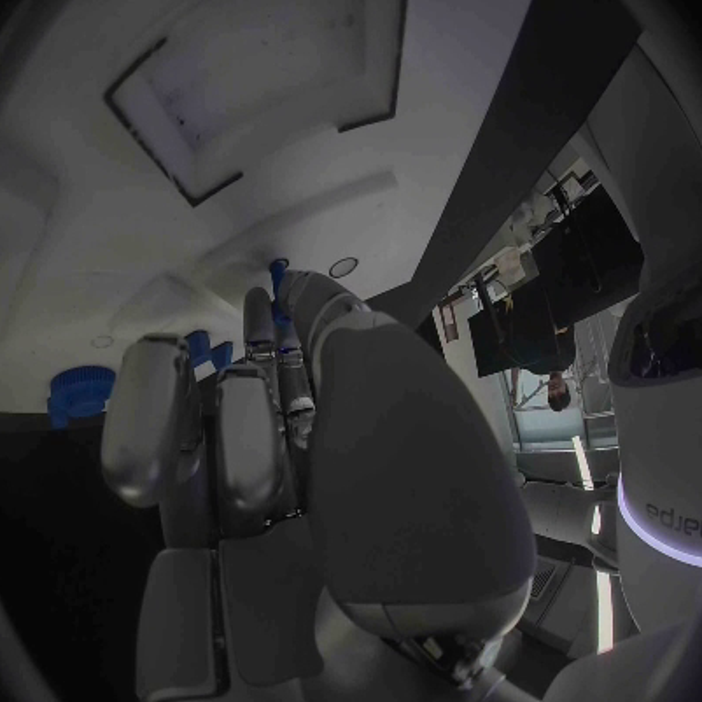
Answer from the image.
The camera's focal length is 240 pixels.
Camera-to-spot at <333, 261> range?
15.4 centimeters.
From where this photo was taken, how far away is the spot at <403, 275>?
24.8 centimeters.
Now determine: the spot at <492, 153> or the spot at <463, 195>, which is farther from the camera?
The spot at <463, 195>.
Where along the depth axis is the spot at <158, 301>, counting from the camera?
10.4 centimeters.
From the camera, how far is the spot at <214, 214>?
8.5 centimeters.
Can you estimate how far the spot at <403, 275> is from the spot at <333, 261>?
11.7 centimeters.
